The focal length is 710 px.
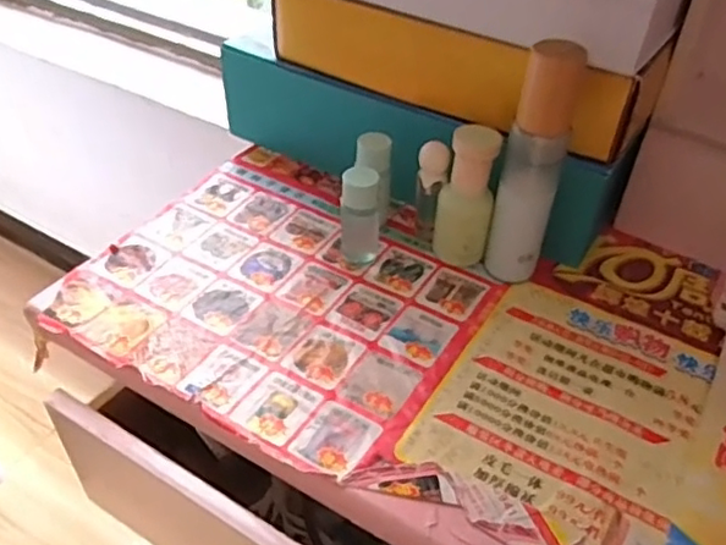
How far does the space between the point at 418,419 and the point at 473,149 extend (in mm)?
200

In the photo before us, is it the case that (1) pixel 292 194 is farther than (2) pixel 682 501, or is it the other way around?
(1) pixel 292 194

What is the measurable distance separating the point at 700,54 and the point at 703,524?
0.444 m

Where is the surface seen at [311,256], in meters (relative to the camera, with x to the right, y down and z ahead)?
(-0.042, -0.013, 0.575)

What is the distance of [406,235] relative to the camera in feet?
1.956

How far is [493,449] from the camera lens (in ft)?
1.431

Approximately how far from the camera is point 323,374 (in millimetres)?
478

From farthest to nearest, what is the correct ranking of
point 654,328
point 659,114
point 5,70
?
point 5,70, point 659,114, point 654,328

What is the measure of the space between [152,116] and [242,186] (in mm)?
617

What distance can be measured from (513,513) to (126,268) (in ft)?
1.127

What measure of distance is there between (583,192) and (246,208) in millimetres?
280

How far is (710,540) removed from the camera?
39.3 cm

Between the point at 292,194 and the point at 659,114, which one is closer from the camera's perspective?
the point at 659,114

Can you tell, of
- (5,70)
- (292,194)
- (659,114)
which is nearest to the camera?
(659,114)

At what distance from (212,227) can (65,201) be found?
3.398 feet

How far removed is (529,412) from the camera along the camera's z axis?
1.512ft

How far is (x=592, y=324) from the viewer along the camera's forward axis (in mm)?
527

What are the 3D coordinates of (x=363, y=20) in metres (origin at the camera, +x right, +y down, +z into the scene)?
(0.001, -0.207, 0.601)

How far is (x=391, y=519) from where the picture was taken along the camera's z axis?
40.0 centimetres

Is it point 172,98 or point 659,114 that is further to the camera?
point 172,98

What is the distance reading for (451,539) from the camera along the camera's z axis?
0.388 m

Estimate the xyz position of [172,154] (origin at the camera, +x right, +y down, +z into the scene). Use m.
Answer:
(-0.316, -0.194, 1.195)

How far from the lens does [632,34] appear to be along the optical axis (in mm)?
466
